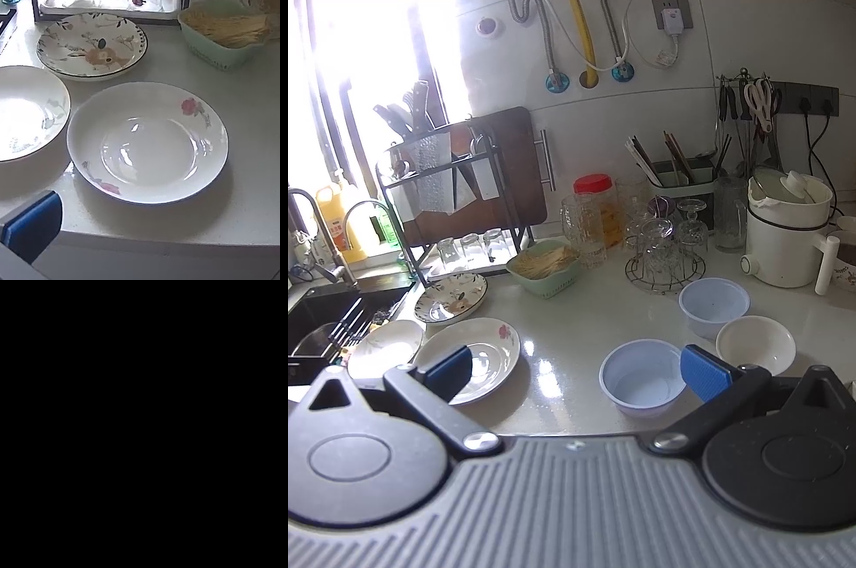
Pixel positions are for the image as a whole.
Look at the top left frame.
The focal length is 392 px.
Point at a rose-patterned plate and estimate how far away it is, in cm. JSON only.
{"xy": [147, 143], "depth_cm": 52.4}
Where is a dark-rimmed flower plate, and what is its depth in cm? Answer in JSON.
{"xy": [92, 47], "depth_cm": 66.6}
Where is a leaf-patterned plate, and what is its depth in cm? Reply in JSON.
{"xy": [6, 112], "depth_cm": 54.0}
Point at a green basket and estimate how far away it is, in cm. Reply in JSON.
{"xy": [225, 34], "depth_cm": 64.0}
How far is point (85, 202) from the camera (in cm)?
45.2
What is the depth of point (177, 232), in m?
0.44
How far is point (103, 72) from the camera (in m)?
0.62
